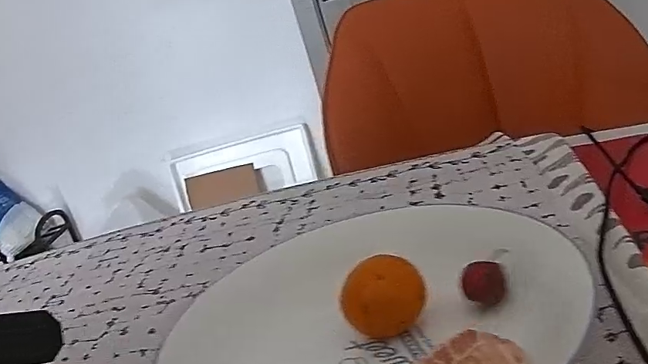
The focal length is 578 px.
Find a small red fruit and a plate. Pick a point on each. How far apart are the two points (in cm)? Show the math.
Small red fruit: pixel (483, 282), depth ≈ 26.9 cm
Plate: pixel (552, 238), depth ≈ 26.3 cm
Gap in the image plane ≈ 4.1 cm
Depth gap = 26.9 − 26.3 = 0.6 cm
Straight-line distance = √(gap in the image plane² + depth gap²) = √(4.1² + 0.6²) = 4.1 cm
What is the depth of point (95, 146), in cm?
187.9
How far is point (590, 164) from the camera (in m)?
0.404
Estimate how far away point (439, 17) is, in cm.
74.2
